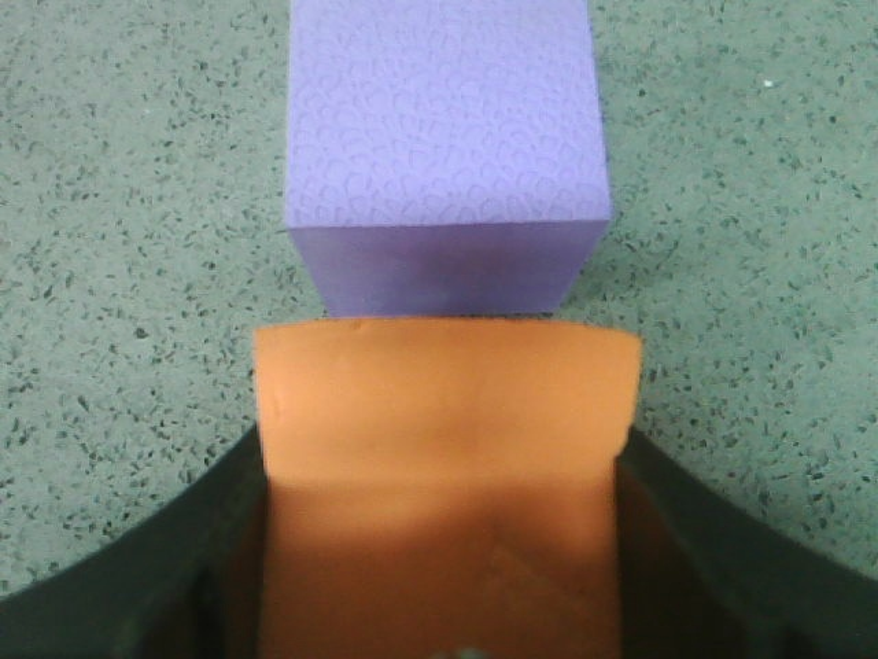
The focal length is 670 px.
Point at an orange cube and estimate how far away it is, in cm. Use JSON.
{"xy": [446, 453], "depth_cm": 8.9}
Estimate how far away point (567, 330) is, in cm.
9.3
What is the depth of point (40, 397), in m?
0.172
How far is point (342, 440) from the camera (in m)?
0.090
